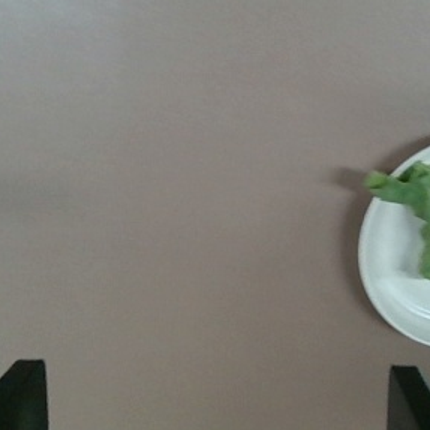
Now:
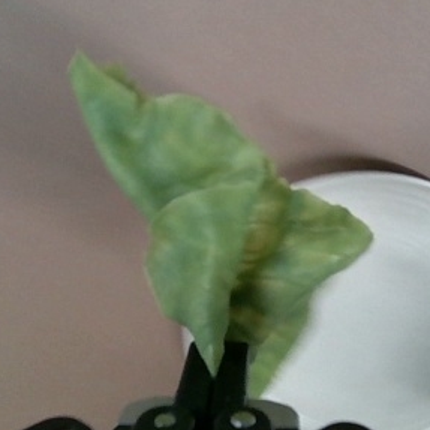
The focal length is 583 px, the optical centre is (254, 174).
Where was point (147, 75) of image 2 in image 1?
[284, 138]
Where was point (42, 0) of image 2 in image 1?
[207, 117]
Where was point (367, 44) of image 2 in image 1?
[408, 70]
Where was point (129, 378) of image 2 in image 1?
[331, 335]
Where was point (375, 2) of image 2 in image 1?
[404, 45]
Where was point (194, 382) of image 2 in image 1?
on the gripper
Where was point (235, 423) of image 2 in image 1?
on the gripper
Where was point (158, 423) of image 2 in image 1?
on the gripper
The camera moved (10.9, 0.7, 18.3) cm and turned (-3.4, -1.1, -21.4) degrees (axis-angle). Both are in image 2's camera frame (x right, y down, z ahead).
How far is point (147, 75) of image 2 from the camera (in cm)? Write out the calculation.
Match in image 1: (284, 138)
Lens distortion: small
With the camera's turn undone = (284, 138) rotated by (3.4, 1.1, 21.4) degrees = (313, 119)
Parallax in x = 313 - 147 = 166 px
Pixels from centre = 313 - 254 = 59 px
Depth = (focal length * move right - pixels from centre * move ahead) / parallax = (583 * 10.9 - 59 * 18.3) / 166 = (6354.7 - 1079.7) / 166 = 5275 / 166 = 31.8 cm
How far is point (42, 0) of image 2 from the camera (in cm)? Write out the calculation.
Match in image 1: (207, 117)
Lens distortion: small
With the camera's turn undone = (207, 117) rotated by (3.4, 1.1, 21.4) degrees = (248, 71)
Parallax in x = 248 - 42 = 206 px
Pixels from centre = 248 - 254 = -6 px
Depth = (focal length * move right - pixels from centre * move ahead) / parallax = (583 * 10.9 - (-6) * 18.3) / 206 = (6354.7 - (-109.8)) / 206 = 6464.5 / 206 = 31.4 cm
